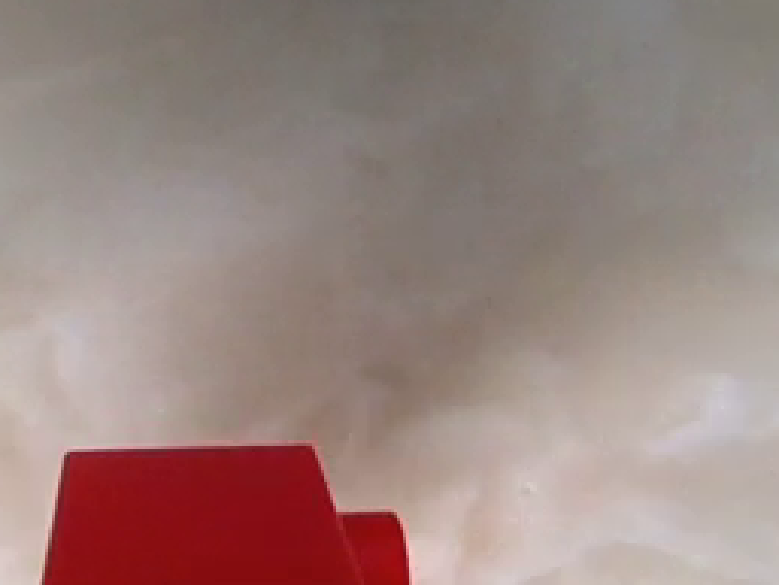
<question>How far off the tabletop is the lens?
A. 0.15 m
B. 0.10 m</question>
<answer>A</answer>
